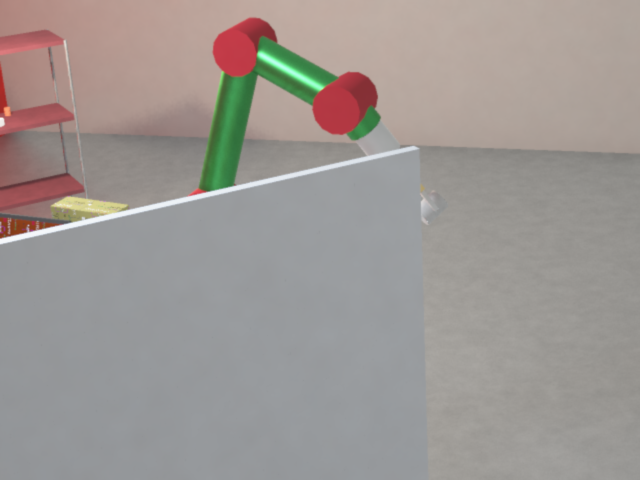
Operator: Could you tell me how far apart pixel (204, 172) and pixel (562, 27) really are in m? Reply in plain English.
Robot: roughly 3.22 m
Operator: Of pixel (204, 172) and pixel (226, 14), which is a longer way from the camera? Reply in plain English.
Robot: Pixel (226, 14) is farther.
Operator: Looking at this photo, what's the depth of pixel (263, 86) in m? Reply in plain English.
Robot: That's 6.12 m.
Operator: For this image, determine the depth of pixel (116, 188). I need it in m. Reply in plain English.
Robot: 5.69 m from the camera.
Operator: Could you estimate how far pixel (238, 66) is from the camera in m? Reply in plain English.
Robot: 2.63 m or so.
Operator: Estimate how far from the lens pixel (40, 85) is. I need it in m. Reply in plain English.
Robot: 6.48 m.
Operator: I'd like the distance from the camera to pixel (562, 27). I need it in m. Reply in plain English.
Robot: Around 5.59 m.
Operator: Let me check the distance from pixel (263, 86) to pixel (238, 66). I need it in m. Reply in plain English.
Robot: That's roughly 3.51 m.
